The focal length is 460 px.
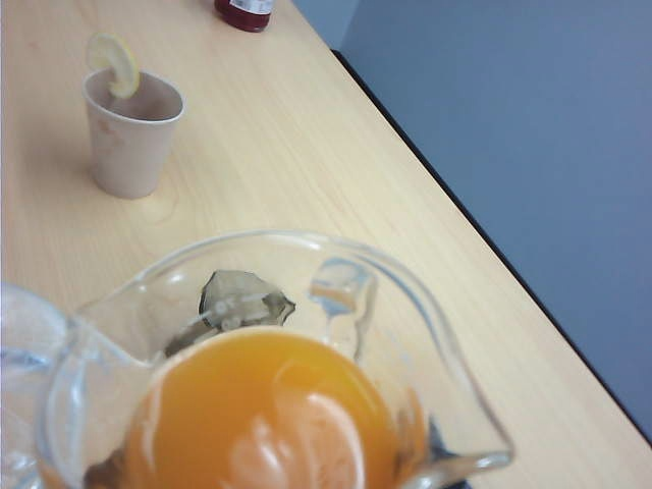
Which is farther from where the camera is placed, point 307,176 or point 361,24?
point 361,24

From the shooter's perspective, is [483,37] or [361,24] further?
[361,24]

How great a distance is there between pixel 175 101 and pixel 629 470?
21.34 inches

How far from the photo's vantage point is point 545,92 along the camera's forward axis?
1489mm

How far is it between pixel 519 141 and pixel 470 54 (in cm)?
37.8

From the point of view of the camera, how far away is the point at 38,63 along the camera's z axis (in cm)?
49.2

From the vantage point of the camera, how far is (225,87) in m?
0.604

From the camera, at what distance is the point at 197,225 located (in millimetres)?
431

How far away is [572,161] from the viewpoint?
146.6 cm

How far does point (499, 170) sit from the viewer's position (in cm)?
168.3

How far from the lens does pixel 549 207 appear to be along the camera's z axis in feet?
5.107

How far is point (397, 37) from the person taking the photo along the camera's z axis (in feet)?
6.485

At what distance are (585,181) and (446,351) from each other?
1.238 m

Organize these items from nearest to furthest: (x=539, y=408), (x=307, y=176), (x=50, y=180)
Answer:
(x=50, y=180) < (x=539, y=408) < (x=307, y=176)

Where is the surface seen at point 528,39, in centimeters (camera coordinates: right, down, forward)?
(63.4, -65.8, 150.4)

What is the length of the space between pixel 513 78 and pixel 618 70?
13.27 inches

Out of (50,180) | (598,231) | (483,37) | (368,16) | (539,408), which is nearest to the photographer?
(50,180)

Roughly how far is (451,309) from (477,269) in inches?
3.54

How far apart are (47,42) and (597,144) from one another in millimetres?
1418

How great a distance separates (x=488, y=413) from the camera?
16.56 inches

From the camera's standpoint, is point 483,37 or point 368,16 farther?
point 368,16

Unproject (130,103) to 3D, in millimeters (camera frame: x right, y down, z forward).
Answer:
(-174, -121, 403)

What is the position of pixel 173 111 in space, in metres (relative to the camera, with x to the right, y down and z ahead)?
(-0.135, -0.112, 0.396)
